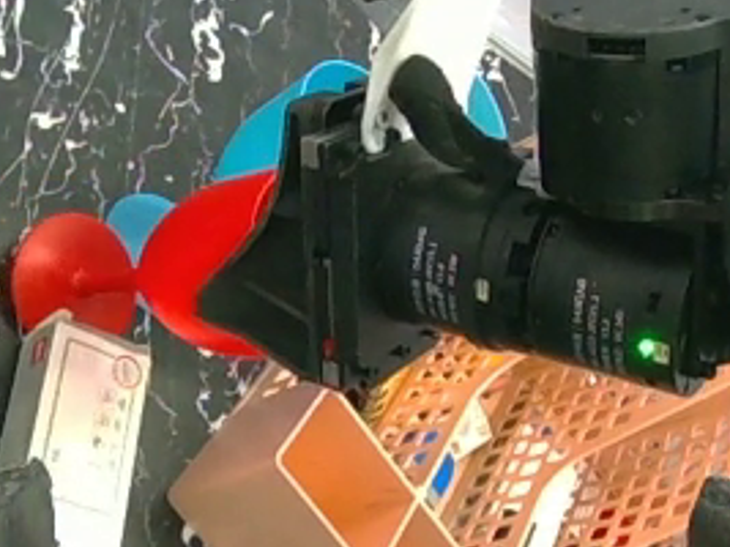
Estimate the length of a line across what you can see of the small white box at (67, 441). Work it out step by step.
True span ≈ 6.0 cm
Endpoints: (4, 431), (134, 452)
Span in pixels = √((134 − 4)² + (452 − 431)²) = 132 px
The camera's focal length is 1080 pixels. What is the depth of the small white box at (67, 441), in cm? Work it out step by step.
Depth = focal length × true span ÷ span in pixels = 1080 × 6.0 ÷ 132 = 49.1 cm
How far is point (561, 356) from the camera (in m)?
0.33
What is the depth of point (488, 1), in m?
0.34
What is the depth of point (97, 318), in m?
0.53
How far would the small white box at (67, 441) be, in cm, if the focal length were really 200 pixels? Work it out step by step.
Depth = focal length × true span ÷ span in pixels = 200 × 6.0 ÷ 132 = 9.1 cm
